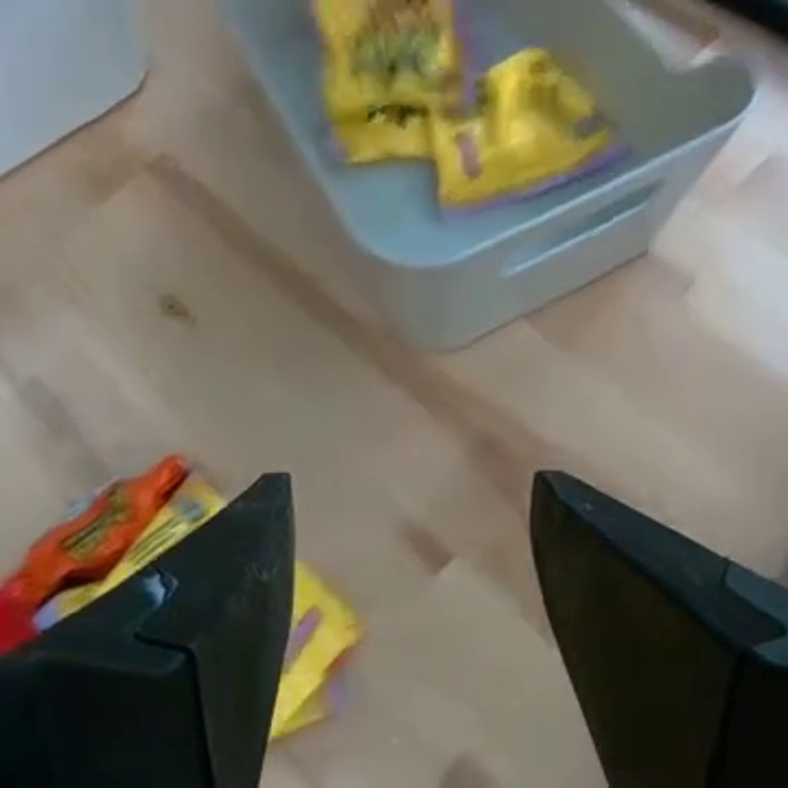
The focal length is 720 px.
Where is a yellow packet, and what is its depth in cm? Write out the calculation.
Pixel: (530, 138)
Edge pixels: (438, 170), (589, 95)
Size in the image = sqrt((589 - 438)^2 + (170 - 95)^2) = 169 px
True size: about 7.4 cm
Distance = focal length * true size / size in the image = 720 * 7.4 / 169 = 31.5 cm
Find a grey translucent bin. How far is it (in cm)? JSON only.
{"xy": [462, 272], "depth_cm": 21.4}
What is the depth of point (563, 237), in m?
0.232
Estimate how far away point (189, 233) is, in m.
0.315
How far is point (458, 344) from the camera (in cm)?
27.5
